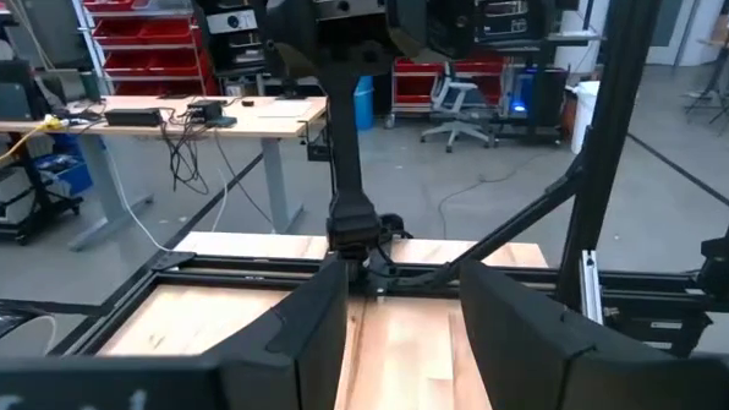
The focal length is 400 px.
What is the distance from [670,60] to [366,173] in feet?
14.51

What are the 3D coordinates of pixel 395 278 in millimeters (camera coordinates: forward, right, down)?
(692, 55, 129)

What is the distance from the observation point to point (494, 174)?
129.79 inches

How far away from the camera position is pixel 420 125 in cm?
447.0

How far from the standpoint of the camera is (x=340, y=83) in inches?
22.43

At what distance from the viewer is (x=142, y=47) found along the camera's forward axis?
4114 mm

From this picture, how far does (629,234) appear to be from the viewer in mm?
2422

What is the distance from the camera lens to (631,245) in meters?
2.33

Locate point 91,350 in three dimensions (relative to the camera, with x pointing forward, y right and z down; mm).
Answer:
(587, -407, 217)

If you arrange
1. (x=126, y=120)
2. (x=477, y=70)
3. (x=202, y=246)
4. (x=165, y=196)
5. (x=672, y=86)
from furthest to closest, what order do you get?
(x=672, y=86)
(x=477, y=70)
(x=165, y=196)
(x=126, y=120)
(x=202, y=246)

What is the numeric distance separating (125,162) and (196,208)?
139.5 cm

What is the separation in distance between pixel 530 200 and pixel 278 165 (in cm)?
180.9

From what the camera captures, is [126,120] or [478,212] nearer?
[126,120]

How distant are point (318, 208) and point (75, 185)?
192.6 centimetres

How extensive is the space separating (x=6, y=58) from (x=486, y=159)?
3.38 m

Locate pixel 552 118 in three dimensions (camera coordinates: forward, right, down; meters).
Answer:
(3.762, 1.801, -0.833)

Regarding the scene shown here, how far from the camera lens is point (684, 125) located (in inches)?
170.37

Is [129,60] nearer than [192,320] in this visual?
No

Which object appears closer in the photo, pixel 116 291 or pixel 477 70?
pixel 116 291

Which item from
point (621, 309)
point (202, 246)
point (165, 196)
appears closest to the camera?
point (621, 309)

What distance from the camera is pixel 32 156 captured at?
2.54 m

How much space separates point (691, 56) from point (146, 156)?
20.979ft

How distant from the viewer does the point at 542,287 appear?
67.1 cm
